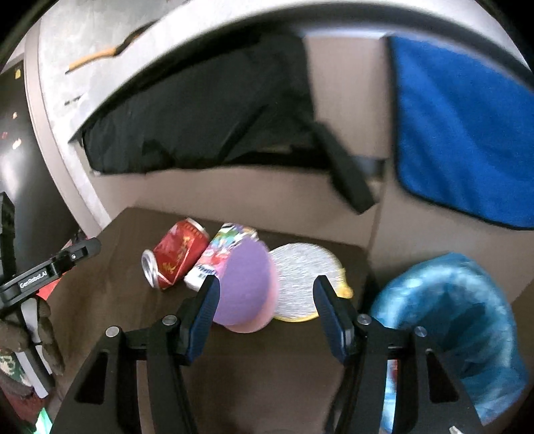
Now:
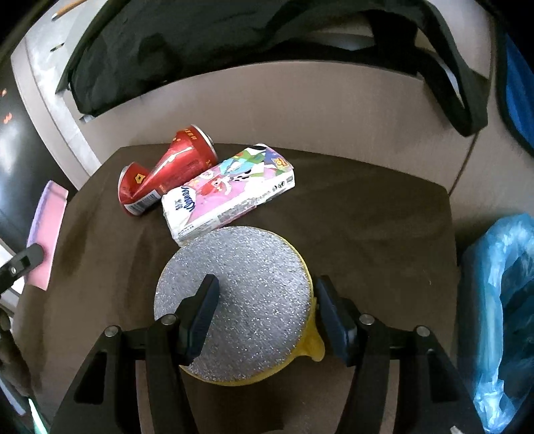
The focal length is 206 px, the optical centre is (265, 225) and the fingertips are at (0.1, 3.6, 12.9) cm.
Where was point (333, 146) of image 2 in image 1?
[278, 224]
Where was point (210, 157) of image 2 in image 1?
[206, 241]
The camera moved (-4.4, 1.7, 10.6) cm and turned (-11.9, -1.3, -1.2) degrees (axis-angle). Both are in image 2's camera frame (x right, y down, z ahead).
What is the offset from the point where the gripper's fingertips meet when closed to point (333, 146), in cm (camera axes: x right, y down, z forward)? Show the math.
In image 1: (278, 224)
Lens distortion: too large to triangulate
Estimated depth ~ 19.0 cm
Right of the camera ~ 6.8 cm
Down from the camera ~ -8.1 cm
Offset = (right, down, depth) - fingertips = (6.8, -8.1, 19.0) - (0.1, 3.6, 12.9) = (6.7, -11.7, 6.1) cm
Between the fingers? no
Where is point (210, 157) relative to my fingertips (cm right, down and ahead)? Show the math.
In image 1: (206, 241)
Lens distortion: too large to triangulate
Estimated depth ~ 17.4 cm
Right of the camera ~ -5.0 cm
Down from the camera ~ -6.1 cm
Offset = (right, down, depth) - fingertips = (-5.0, -6.1, 17.4) - (0.1, 3.6, 12.9) = (-5.1, -9.7, 4.5) cm
Between the fingers? no
